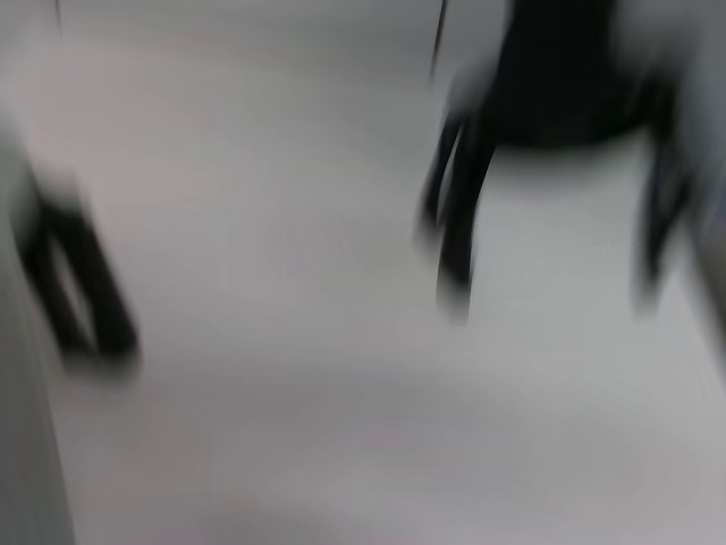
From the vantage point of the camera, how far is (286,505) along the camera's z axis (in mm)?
346

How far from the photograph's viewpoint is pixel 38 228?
0.321 metres

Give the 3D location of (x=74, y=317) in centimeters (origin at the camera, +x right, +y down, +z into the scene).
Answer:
(-14.8, 2.1, 36.6)

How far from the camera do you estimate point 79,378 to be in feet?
1.287

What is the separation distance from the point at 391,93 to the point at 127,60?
266mm

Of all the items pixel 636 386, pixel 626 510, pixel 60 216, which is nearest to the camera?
pixel 60 216

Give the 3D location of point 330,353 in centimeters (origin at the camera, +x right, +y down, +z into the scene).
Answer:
(-1.5, 4.8, 42.9)

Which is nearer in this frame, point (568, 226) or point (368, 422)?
point (368, 422)

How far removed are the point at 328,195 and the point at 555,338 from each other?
211mm

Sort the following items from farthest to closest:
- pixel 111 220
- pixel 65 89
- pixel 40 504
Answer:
pixel 65 89 > pixel 111 220 > pixel 40 504

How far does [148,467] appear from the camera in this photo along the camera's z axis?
35.4 cm

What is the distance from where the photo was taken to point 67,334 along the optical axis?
360 millimetres

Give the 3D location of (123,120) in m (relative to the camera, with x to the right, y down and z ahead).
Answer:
(-0.202, -0.136, 0.606)

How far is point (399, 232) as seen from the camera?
53.3 cm

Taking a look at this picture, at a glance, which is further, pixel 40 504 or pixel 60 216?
pixel 60 216

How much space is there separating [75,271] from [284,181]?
25.9cm

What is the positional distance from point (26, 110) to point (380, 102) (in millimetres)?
323

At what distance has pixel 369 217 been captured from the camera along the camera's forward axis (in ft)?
1.779

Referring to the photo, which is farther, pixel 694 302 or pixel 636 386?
pixel 694 302

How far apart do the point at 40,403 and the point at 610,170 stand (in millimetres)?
555

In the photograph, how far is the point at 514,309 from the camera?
48.1 cm

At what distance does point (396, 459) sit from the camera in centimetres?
37.5

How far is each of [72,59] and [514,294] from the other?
486mm
